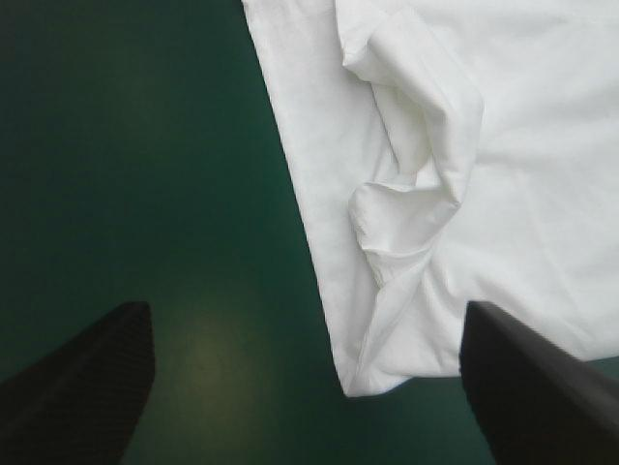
(1) Please give distance of the spot at 617,56 from the spot at 226,205. (Unit: inches)
Solution: 11.4
(2) Please give distance of the spot at 544,255 from the spot at 393,191. (Unit: inches)
Solution: 4.2
(3) Please give distance of the spot at 336,345 from the spot at 128,26. (Unit: inches)
Solution: 11.8
